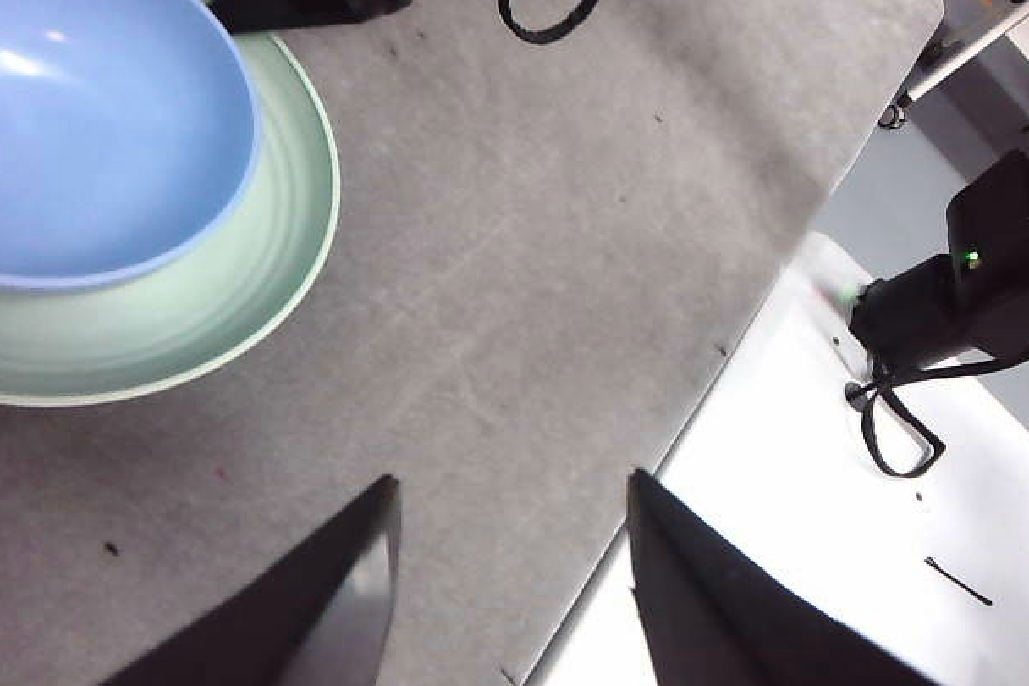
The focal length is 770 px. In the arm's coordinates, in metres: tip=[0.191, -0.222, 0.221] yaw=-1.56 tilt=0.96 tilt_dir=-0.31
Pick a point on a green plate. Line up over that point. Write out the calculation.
Green plate: pixel (134, 339)
Going straight down, the gripper lands at: (293, 648)
Gap right in the image ≈ -0.076 m
Gap up in the image ≈ 0.095 m
Image right, in the arm's axes = (cos(yaw), sin(yaw)) = (cos(-1.56), sin(-1.56)) = (0.011, -1.000)
Image up, in the arm's axes = (-sin(yaw), cos(yaw)) = (1.000, 0.011)
Move = gap right × image right + gap up × image up = -0.076 × (0.011, -1.000) + 0.095 × (1.000, 0.011) = (0.094, 0.077) m
Target = tip + move = (0.191, -0.222) + (0.094, 0.077) = (0.285, -0.145) m
Distance to move = √(0.094² + 0.077²) = 0.122 m
Already lined up (within 0.02 m)? 0.122 ≥ 0.02, so no
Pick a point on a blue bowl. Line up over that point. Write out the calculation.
Blue bowl: pixel (110, 119)
Going straight down, the gripper lands at: (293, 648)
Gap right in the image ≈ -0.104 m
Gap up in the image ≈ 0.180 m
Image right, in the arm's axes = (cos(yaw), sin(yaw)) = (cos(-1.56), sin(-1.56)) = (0.011, -1.000)
Image up, in the arm's axes = (-sin(yaw), cos(yaw)) = (1.000, 0.011)
Move = gap right × image right + gap up × image up = -0.104 × (0.011, -1.000) + 0.180 × (1.000, 0.011) = (0.179, 0.106) m
Target = tip + move = (0.191, -0.222) + (0.179, 0.106) = (0.370, -0.116) m
Distance to move = √(0.179² + 0.106²) = 0.208 m
Already lined up (within 0.02 m)? 0.208 ≥ 0.02, so no
